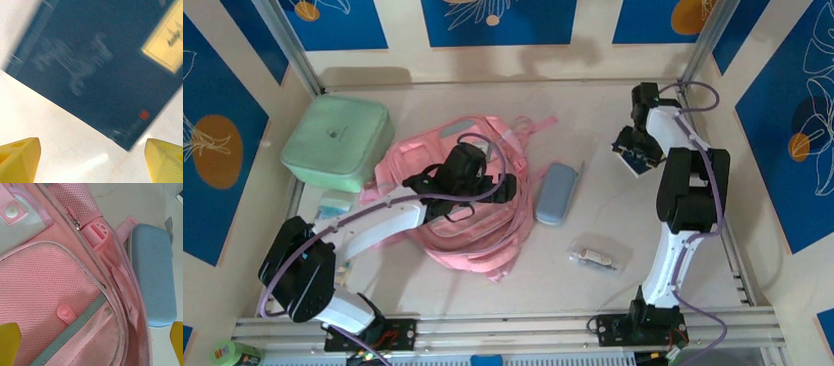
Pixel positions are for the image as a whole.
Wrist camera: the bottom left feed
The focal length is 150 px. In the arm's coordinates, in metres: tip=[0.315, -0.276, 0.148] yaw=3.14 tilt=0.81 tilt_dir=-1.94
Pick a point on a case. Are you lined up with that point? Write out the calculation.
Case: at (153, 282)
Spot straight below the gripper: (75, 326)
Error right in the picture: about 0.131 m
Error up in the picture: about 0.061 m
Picture right, in the arm's axes = (cos(yaw), sin(yaw)) = (cos(3.14), sin(3.14)) = (-1.000, 0.002)
Picture up, in the arm's axes = (-sin(yaw), cos(yaw)) = (-0.002, -1.000)
Move = error right * picture right + error up * picture up = 0.131 * (-1.000, 0.002) + 0.061 * (-0.002, -1.000) = (-0.131, -0.061) m
Target = tip + move = (0.315, -0.276) + (-0.131, -0.061) = (0.184, -0.337) m
Length of the move = sqrt((-0.131)^2 + (-0.061)^2) = 0.145 m
Lined up (within 0.02 m)? 0.145 >= 0.02, so no
